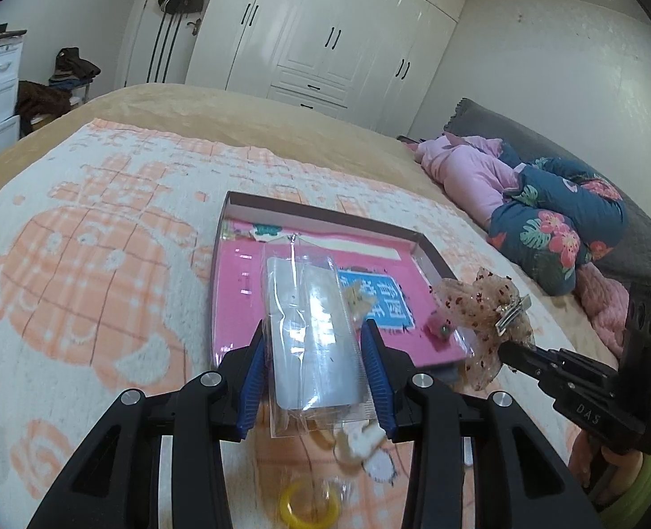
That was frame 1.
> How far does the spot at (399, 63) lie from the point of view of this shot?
Somewhere near 218.1 cm.
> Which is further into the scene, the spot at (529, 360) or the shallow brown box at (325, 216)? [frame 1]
The shallow brown box at (325, 216) is the farther one.
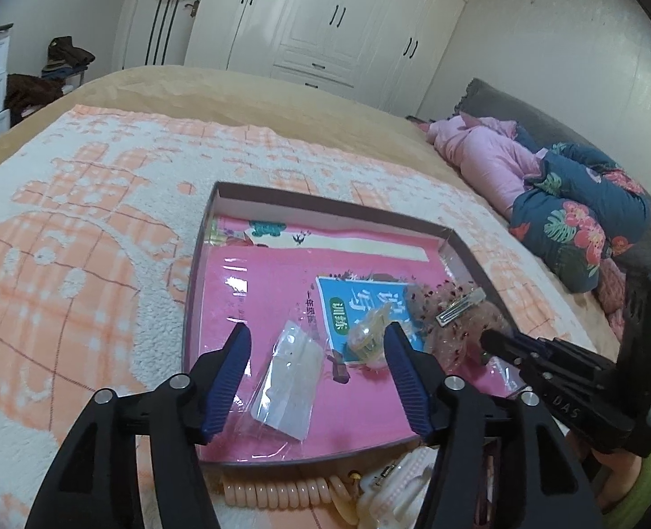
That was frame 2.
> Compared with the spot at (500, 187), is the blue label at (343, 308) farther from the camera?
no
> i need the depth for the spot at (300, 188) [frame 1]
The depth is 46.3 cm.
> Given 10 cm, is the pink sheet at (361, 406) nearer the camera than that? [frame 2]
no
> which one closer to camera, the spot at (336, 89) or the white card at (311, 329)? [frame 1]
Closer: the white card at (311, 329)
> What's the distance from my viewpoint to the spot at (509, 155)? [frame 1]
129.1 cm or so.
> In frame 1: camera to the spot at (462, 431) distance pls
Maybe 6.3 cm.
